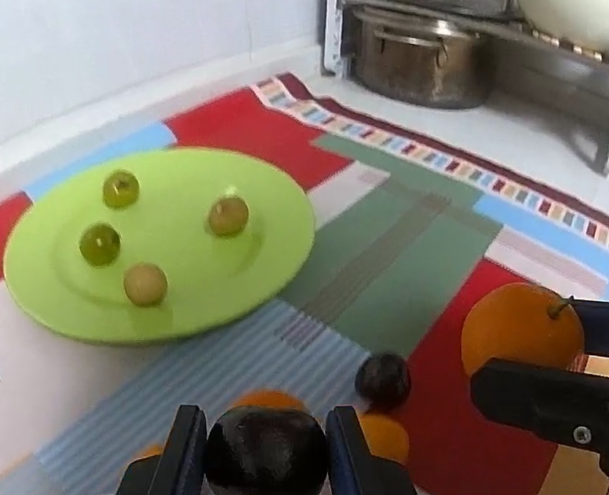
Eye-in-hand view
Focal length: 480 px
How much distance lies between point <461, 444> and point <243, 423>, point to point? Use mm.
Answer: About 158 mm, straight-line.
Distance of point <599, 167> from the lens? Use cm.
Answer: Looks like 50.3 cm.
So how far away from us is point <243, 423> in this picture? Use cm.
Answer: The depth is 10.7 cm.
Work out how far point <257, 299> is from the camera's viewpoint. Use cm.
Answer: That's 27.0 cm.
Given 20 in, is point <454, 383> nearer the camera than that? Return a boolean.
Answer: true
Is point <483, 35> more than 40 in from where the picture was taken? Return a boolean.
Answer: false
